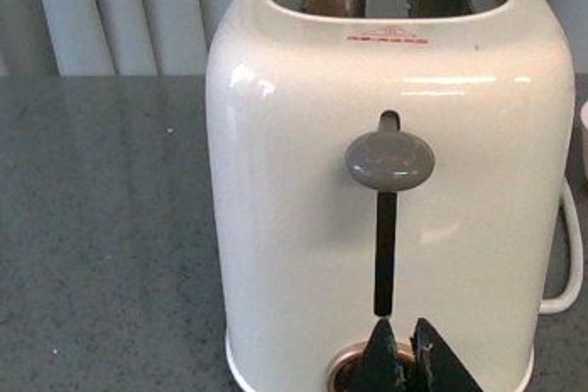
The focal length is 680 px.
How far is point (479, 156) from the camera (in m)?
0.20
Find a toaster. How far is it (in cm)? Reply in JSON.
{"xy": [502, 93], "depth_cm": 19.3}
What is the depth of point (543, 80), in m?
0.20
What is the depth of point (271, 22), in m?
0.22
